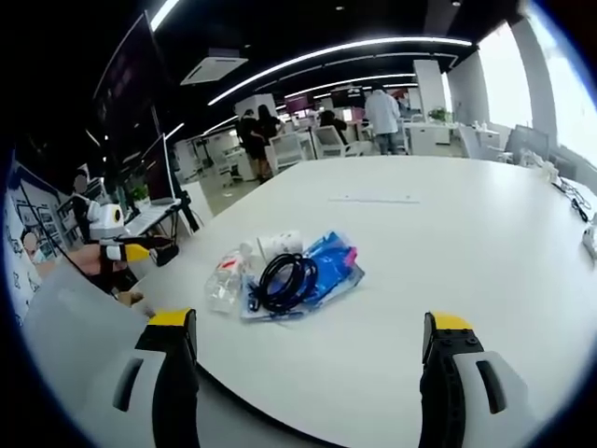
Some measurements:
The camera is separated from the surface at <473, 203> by 16.8 inches.
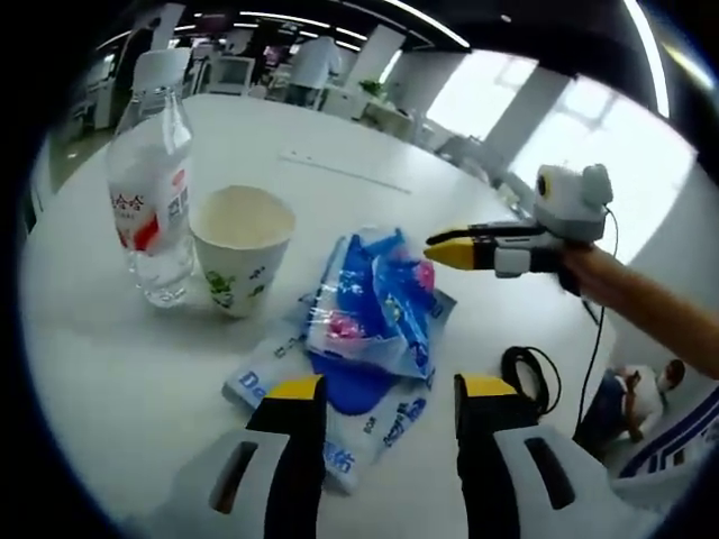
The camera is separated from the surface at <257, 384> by 4.8 inches.
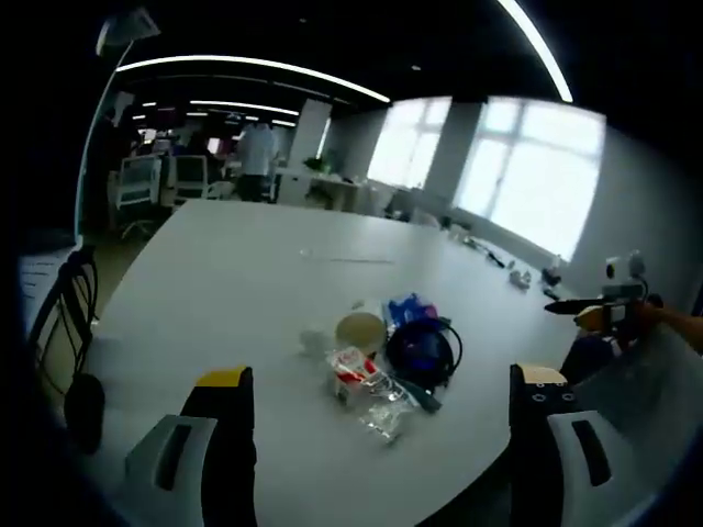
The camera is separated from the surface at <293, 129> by 185.8 inches.
